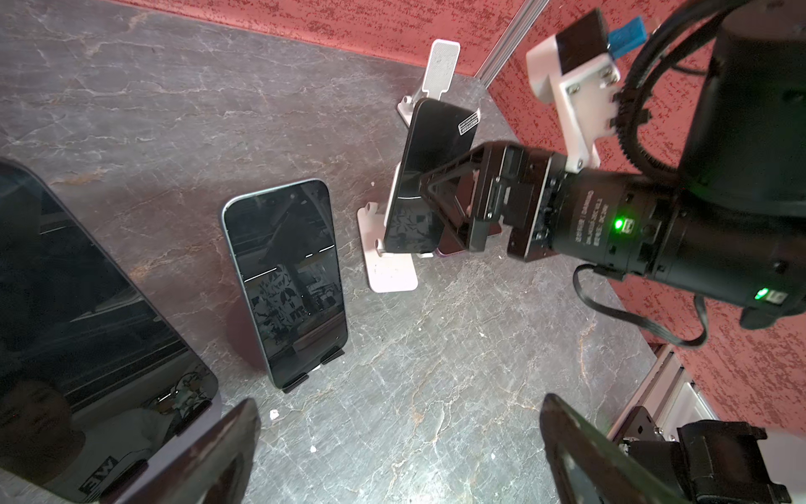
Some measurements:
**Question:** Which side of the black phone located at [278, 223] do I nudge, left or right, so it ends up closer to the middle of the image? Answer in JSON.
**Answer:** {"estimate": "left"}

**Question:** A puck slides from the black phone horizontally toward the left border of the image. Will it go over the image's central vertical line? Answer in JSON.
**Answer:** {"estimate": "no"}

